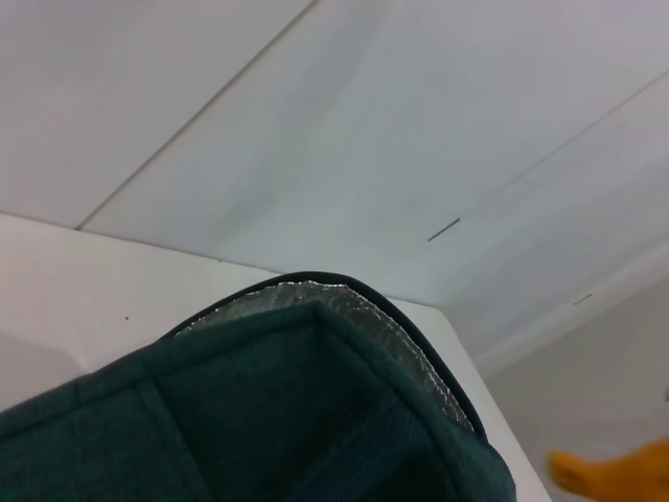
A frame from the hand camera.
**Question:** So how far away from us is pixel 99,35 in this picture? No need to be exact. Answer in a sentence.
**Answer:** The z-distance from the camera to pixel 99,35 is 12 inches.

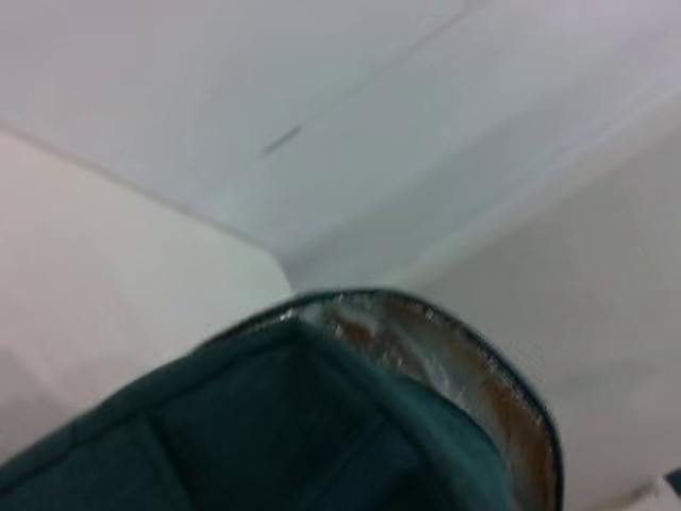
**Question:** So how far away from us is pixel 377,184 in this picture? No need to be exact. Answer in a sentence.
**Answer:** The z-distance from the camera to pixel 377,184 is 33 inches.

